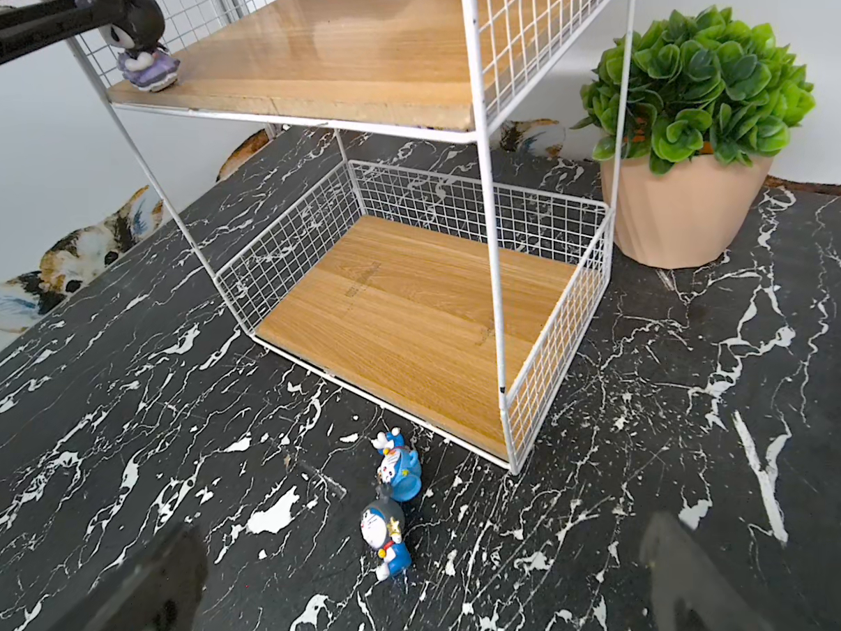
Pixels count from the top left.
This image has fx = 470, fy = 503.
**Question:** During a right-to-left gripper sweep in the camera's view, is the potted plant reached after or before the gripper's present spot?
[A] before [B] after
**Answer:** A

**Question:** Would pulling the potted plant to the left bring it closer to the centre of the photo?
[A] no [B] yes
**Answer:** B

